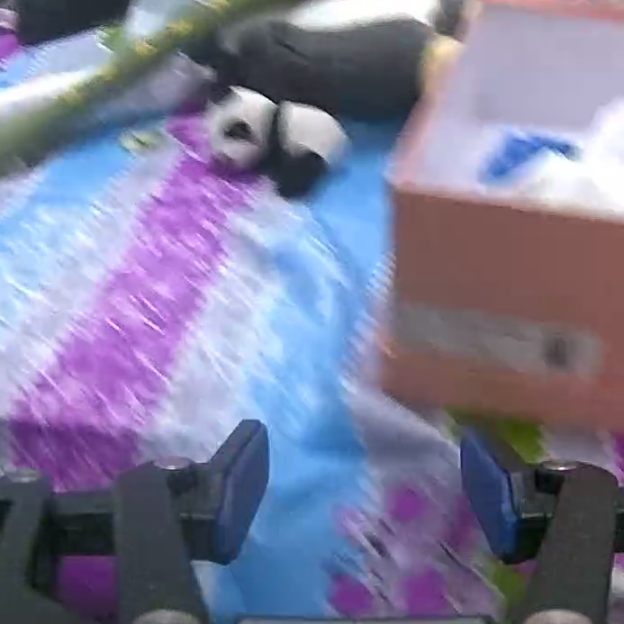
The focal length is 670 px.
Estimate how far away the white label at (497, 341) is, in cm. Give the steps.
Real span ≈ 9.3 cm
Endpoints: (392, 325), (599, 358)
Span in the image = √((599 − 392)² + (358 − 325)²) = 210 px
Depth = focal length × real span ÷ span in the image = 670 × 9.3 ÷ 210 = 29.7 cm
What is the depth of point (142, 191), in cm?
48.8
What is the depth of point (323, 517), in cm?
27.9
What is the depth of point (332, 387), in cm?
31.9
